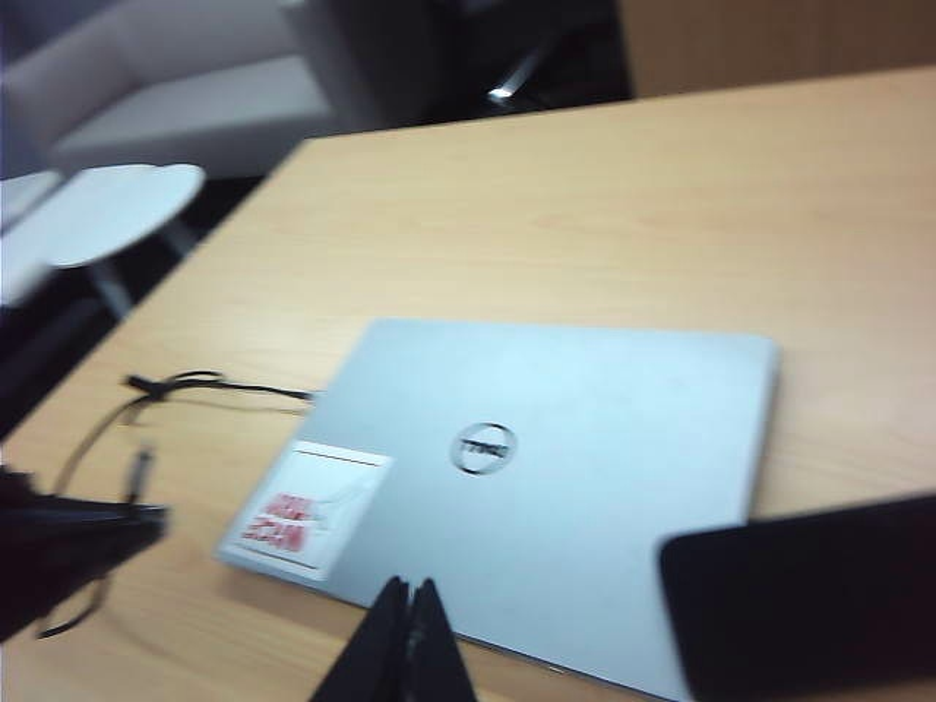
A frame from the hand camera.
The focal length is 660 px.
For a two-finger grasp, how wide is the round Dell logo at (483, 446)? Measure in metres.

0.044

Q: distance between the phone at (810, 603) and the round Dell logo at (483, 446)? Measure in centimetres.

20.5

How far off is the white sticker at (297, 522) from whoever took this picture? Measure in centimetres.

44.2

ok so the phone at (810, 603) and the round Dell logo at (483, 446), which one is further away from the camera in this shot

round Dell logo

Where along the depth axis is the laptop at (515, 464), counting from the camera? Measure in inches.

16.4

